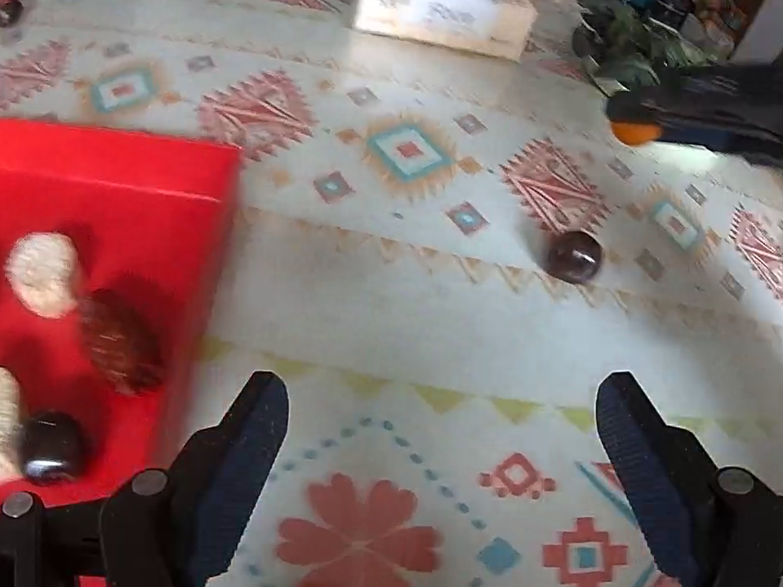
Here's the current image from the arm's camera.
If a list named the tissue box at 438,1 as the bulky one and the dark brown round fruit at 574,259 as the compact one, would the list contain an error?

No

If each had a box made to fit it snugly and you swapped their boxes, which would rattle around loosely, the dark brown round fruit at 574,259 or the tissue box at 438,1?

The dark brown round fruit

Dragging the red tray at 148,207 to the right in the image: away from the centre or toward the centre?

Toward the centre

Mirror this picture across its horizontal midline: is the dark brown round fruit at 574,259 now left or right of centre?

Right

